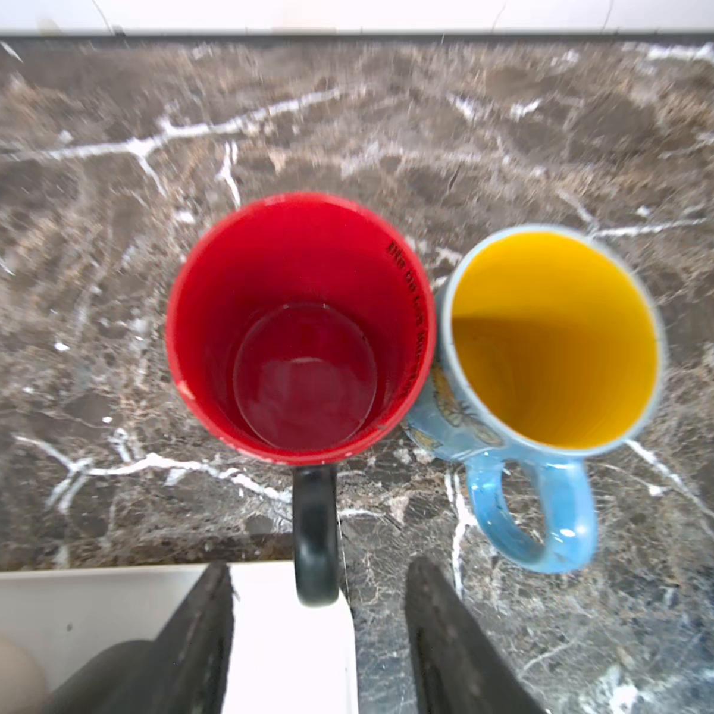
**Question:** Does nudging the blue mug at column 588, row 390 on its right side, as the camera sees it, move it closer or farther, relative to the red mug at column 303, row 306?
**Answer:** Closer.

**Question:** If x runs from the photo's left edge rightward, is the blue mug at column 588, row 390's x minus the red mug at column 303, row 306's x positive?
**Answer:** Yes.

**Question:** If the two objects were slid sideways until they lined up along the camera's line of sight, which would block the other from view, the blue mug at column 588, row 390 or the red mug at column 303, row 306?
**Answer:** The blue mug.

